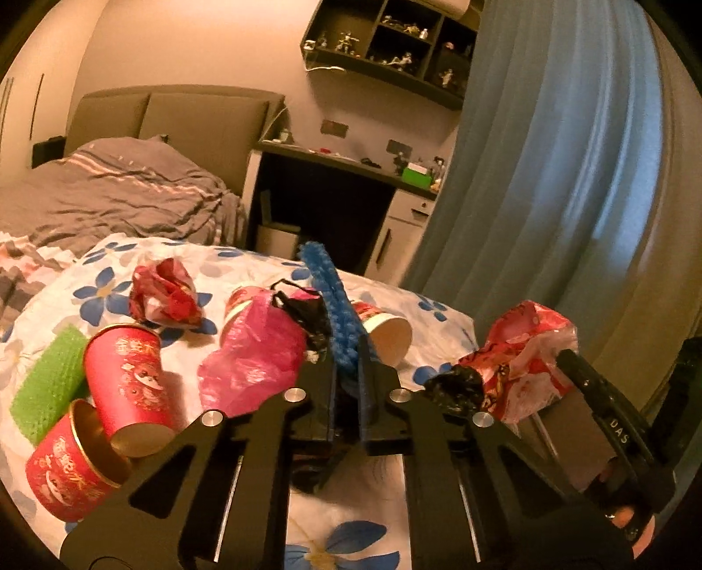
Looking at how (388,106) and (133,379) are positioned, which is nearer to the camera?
(133,379)

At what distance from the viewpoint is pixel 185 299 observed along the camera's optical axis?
22.1 cm

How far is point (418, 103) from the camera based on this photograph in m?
1.481

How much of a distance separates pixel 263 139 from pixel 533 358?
157.3cm

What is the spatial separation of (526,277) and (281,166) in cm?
132.9

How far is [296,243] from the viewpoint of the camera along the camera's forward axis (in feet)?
4.922

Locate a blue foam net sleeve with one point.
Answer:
[327, 294]

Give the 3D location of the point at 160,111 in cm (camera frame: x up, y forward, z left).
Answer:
(106.3, 112.0, 118.1)

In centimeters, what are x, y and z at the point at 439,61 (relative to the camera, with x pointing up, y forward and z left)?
(134.6, 116.5, -56.2)

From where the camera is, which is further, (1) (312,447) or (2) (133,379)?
(2) (133,379)

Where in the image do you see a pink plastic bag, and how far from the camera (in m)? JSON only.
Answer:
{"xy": [255, 355], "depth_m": 0.147}

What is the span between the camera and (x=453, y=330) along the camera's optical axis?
1.380 ft

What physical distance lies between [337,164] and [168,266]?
1.095 meters

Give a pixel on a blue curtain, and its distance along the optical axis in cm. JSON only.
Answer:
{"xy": [548, 176], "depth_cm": 57.6}

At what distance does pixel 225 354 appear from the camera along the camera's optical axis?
160 mm

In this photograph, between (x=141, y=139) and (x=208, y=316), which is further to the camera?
(x=141, y=139)

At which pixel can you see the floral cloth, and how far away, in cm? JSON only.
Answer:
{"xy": [186, 365], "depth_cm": 20.7}

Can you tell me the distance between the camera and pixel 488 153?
878 millimetres

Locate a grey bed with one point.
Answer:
(110, 193)

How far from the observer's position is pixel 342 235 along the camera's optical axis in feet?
5.075

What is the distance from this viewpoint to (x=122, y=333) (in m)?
0.142

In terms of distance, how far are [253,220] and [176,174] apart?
1.654 feet

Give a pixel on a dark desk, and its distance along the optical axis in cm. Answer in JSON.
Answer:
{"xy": [334, 193], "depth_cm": 144.7}
